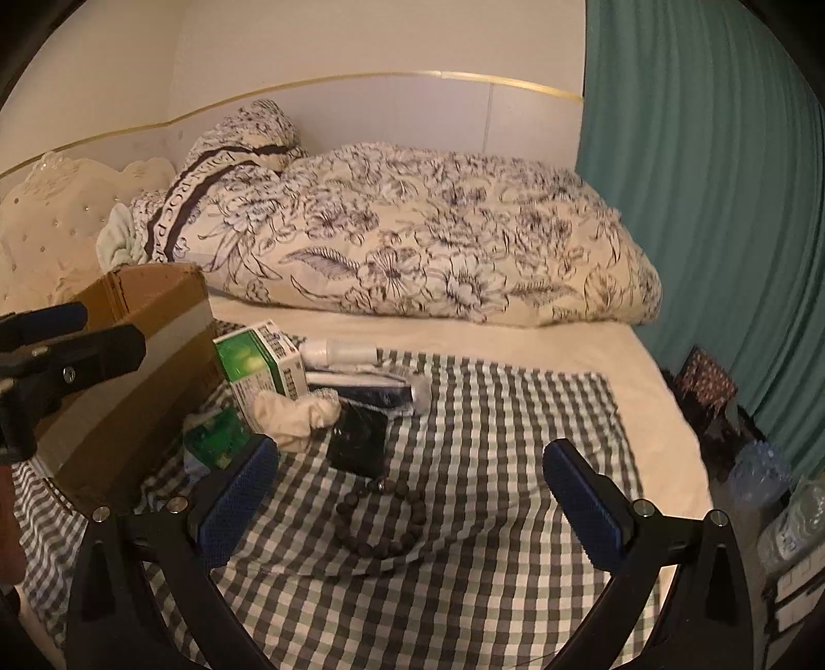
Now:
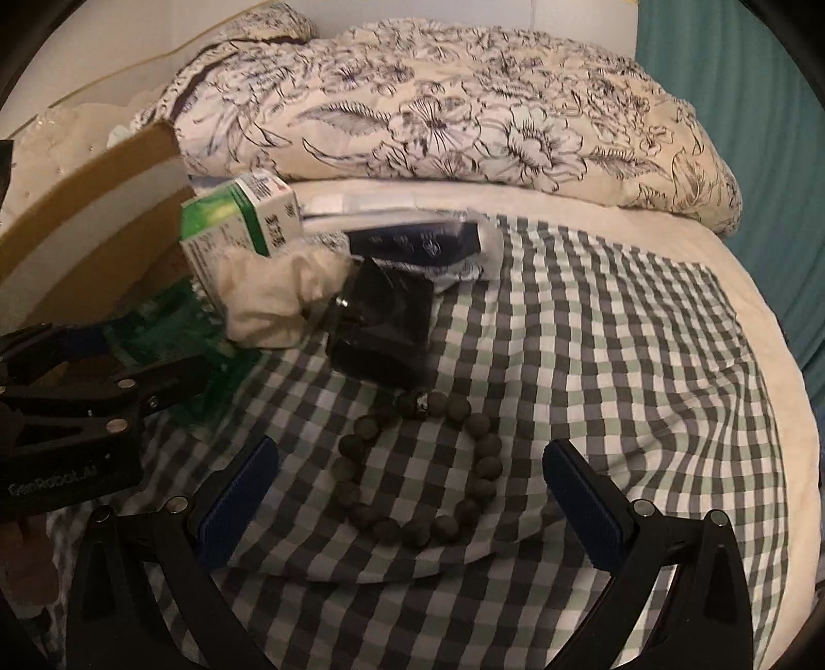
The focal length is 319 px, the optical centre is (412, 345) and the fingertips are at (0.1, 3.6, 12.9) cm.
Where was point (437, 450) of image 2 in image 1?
[390, 510]
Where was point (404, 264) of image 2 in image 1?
[369, 405]
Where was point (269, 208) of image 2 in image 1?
[286, 365]
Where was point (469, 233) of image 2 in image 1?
[405, 393]
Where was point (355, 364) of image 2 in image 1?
[342, 463]
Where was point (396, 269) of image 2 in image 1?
[365, 408]
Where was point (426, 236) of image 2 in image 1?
[381, 393]
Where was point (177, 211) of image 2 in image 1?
[210, 344]
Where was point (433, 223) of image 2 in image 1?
[385, 387]
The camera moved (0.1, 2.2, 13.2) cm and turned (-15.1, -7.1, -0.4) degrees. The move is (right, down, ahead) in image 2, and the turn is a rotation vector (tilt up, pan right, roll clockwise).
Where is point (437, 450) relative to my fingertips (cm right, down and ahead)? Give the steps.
In image 1: (390, 510)
Lens distortion: too large to triangulate
Depth by eye ≈ 14.3 cm
Right of the camera ≈ 1.2 cm
Down from the camera ≈ 4.9 cm
From the fingertips = (right, down, depth) − fingertips = (1.2, 4.9, 14.3) − (0.1, 3.6, 12.9) = (1.1, 1.3, 1.4) cm
Is that point where the fingertips would close? maybe
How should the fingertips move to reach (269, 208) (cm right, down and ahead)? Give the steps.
In image 1: (286, 365)
Lens distortion: too large to triangulate
Depth by eye ≈ 16.6 cm
Right of the camera ≈ -8.6 cm
Down from the camera ≈ -8.3 cm
From the fingertips = (right, down, depth) − fingertips = (-8.6, -8.3, 16.6) − (0.1, 3.6, 12.9) = (-8.7, -11.9, 3.7) cm
Is that point where the fingertips would close? no
